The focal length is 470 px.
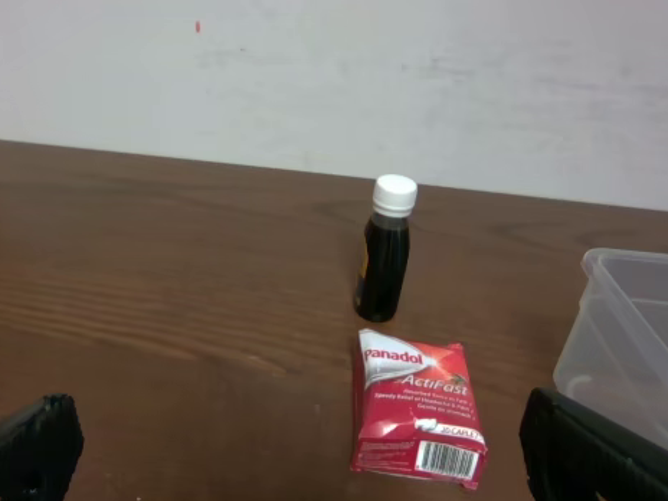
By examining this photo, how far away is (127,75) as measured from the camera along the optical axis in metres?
0.555

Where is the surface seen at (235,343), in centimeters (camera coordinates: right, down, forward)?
(-7.3, 6.8, 33.9)

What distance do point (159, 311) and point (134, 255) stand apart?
87 mm

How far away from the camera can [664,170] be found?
565mm

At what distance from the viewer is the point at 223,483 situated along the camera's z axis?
249 millimetres

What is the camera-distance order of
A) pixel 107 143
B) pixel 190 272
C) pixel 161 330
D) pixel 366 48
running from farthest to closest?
pixel 107 143, pixel 366 48, pixel 190 272, pixel 161 330

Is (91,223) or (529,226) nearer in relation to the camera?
(91,223)

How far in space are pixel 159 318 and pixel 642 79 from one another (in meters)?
0.538

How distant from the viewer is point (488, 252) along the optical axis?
485mm

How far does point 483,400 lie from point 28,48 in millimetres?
639

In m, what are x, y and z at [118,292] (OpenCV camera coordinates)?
(-0.179, 0.035, 0.372)

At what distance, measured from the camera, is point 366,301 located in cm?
37.1

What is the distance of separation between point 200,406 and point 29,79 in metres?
0.527

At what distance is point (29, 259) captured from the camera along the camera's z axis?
397 millimetres

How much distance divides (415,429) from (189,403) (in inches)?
5.49

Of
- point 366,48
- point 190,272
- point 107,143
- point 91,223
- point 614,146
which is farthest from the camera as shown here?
point 107,143

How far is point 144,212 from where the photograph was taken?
0.487 metres

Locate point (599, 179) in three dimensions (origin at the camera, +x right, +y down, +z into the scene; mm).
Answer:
(309, -84, 576)

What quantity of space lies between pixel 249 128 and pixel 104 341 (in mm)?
340

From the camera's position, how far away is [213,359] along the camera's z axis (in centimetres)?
32.3

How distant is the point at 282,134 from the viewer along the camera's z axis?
0.578 meters

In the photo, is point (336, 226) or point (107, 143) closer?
point (336, 226)
